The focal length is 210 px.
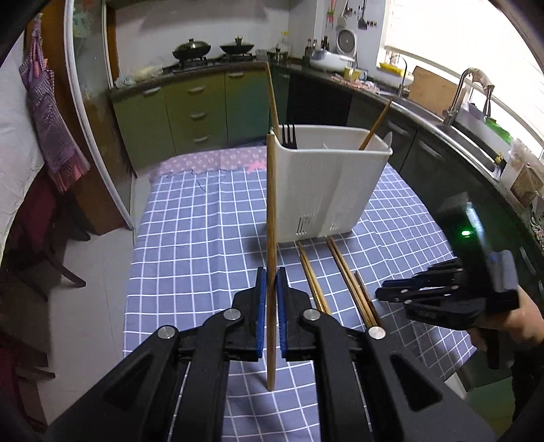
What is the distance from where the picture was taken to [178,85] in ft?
3.872

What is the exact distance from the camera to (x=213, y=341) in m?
0.066

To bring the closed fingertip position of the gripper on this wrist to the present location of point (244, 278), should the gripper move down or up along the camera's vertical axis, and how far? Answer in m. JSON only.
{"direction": "down", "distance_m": 0.041}

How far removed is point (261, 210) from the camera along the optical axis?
0.360 meters

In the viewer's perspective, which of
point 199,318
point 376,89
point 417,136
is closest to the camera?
point 199,318

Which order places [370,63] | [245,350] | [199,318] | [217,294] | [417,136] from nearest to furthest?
1. [245,350]
2. [199,318]
3. [217,294]
4. [417,136]
5. [370,63]

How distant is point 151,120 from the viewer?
126.5 cm

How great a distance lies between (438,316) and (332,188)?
18.4 cm

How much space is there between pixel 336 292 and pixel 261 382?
0.501 feet

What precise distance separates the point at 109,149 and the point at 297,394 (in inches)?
59.32

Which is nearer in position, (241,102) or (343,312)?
(343,312)

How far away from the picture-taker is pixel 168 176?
41.9cm

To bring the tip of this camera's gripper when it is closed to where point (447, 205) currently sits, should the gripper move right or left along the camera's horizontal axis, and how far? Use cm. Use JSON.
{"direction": "right", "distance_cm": 14.1}

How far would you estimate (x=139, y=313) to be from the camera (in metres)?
0.225

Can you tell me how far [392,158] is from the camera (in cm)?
83.2

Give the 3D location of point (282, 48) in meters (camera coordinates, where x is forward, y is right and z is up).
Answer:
(1.621, 0.132, 1.817)

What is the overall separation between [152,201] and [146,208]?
0.020 metres

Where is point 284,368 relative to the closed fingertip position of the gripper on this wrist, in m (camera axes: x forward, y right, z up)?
(0.068, 0.016, -0.132)

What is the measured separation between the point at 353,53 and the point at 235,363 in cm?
187.1

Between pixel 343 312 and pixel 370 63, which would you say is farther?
pixel 370 63

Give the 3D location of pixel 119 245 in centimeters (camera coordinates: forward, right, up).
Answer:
(110.8, -98.9, -14.7)

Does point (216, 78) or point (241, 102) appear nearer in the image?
point (216, 78)

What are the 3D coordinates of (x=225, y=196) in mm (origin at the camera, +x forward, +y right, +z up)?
(379, -82, 49)

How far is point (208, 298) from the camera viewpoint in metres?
0.253

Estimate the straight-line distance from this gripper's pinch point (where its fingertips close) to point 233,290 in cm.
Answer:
15.1

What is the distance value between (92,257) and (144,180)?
2.619 ft

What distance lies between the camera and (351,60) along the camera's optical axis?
3.785 feet
